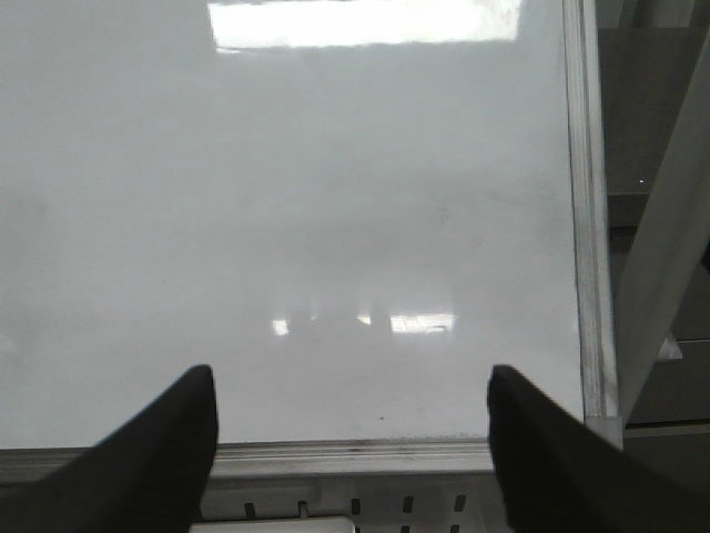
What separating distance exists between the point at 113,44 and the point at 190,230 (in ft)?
0.383

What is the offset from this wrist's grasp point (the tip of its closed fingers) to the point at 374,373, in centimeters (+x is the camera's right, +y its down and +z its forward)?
(0.8, 3.7, 19.6)

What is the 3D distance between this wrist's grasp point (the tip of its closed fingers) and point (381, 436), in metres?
0.207

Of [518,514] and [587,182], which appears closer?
[518,514]

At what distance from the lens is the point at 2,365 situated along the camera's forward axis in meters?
0.307

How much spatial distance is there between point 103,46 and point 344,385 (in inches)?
9.49

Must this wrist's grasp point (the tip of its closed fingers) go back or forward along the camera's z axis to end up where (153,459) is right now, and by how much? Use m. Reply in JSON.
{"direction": "back", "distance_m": 0.036}

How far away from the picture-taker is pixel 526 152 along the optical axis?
1.059ft

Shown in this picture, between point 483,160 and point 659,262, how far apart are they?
109 millimetres

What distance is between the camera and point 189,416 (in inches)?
3.72

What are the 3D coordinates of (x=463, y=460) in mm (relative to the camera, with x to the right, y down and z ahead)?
(59, 116, 308)

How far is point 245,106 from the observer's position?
320mm

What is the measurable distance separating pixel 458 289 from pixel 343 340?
0.074m

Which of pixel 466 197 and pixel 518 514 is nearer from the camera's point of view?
pixel 518 514

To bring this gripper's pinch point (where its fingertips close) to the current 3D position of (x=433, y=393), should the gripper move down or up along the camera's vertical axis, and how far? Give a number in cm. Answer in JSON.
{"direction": "down", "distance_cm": 4.8}

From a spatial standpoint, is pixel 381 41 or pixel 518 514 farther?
pixel 381 41

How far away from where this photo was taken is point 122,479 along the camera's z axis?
73 millimetres

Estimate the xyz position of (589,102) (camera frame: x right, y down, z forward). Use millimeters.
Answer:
(135, -89, 322)

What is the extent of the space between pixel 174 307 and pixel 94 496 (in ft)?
0.834

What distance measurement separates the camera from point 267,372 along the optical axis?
0.312 m

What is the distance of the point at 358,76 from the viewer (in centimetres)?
32.4

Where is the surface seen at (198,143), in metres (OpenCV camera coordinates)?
(-0.094, -0.065, 0.318)

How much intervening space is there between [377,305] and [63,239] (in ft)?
0.600

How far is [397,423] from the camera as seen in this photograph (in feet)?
1.024

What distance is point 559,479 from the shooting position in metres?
0.082
